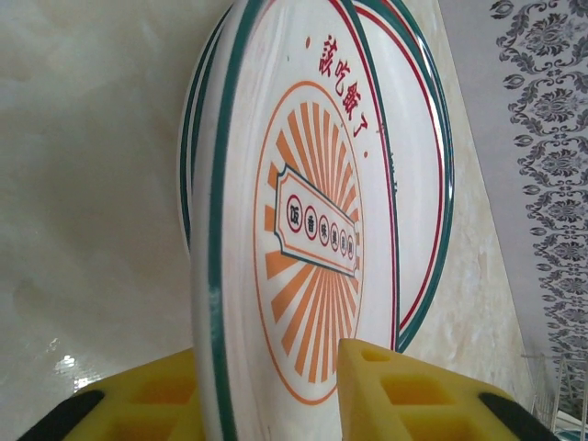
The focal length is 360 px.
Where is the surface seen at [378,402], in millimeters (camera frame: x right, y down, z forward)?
(15, 31, 61)

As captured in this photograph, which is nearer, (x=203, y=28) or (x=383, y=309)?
(x=203, y=28)

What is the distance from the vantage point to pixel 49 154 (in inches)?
4.27

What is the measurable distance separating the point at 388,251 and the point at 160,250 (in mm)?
112

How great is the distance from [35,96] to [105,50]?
0.027m

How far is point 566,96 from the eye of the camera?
0.291m

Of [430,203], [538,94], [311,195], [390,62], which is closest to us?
[311,195]

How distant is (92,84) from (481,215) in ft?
1.258

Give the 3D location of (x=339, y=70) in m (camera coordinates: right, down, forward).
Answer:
(0.020, -0.058, 0.136)

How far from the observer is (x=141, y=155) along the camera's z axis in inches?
5.04

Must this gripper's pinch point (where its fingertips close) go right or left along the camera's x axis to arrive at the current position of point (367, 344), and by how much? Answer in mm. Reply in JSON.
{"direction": "right", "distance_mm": 18}

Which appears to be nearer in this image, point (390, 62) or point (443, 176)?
point (390, 62)

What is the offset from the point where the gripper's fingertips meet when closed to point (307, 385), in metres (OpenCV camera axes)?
(0.005, 0.012, 0.009)

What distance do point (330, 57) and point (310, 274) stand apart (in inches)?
3.03

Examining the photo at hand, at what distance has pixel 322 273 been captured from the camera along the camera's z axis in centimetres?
12.3

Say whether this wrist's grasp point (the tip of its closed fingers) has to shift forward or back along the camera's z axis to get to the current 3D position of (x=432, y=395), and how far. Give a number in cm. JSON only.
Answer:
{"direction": "back", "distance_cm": 2.4}

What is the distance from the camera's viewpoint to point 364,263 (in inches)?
6.37

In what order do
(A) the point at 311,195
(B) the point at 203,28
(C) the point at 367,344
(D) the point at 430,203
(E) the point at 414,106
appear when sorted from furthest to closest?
(D) the point at 430,203 > (E) the point at 414,106 > (B) the point at 203,28 > (A) the point at 311,195 > (C) the point at 367,344

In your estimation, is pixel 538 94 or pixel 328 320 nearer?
pixel 328 320

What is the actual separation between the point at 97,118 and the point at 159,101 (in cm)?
2.3

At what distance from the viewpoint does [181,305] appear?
0.464 ft

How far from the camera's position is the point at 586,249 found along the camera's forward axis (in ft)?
1.242

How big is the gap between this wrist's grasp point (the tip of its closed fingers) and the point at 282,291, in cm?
1.7

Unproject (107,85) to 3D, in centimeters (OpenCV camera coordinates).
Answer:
(-6.0, -4.6, 11.9)

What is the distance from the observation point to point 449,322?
0.334m

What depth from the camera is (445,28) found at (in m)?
0.301

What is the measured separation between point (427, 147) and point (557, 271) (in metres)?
0.326
